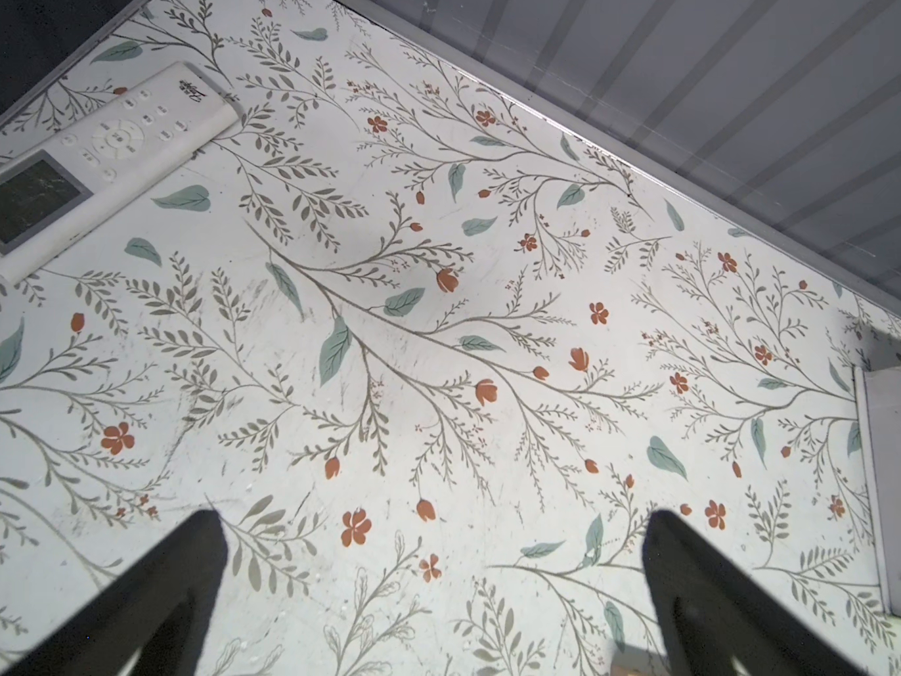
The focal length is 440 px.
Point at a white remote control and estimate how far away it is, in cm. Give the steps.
Position in the image: (22, 214)
Endpoints: (64, 128), (117, 210)
Size in the image = √((117 - 64)² + (210 - 128)²) = 98 px
Real size ≈ 5.5 cm
Distance from the camera = focal length · real size / size in the image = 440 · 5.5 / 98 = 24.7 cm
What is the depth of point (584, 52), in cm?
38.4
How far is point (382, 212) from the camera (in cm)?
31.0
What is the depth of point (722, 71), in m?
0.354
